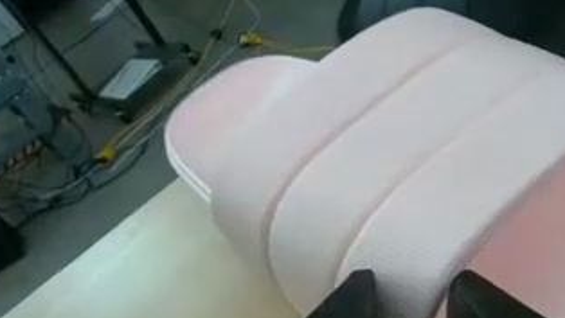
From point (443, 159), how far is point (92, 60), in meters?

About 3.925 meters, straight-line.

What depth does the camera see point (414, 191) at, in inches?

It's 4.3 inches away.

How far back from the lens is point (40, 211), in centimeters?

It's 275.8 centimeters away.

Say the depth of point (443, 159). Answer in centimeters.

About 11.2 centimeters from the camera.

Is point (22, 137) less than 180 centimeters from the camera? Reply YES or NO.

NO

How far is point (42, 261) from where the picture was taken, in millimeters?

Roughly 2444 millimeters from the viewpoint.

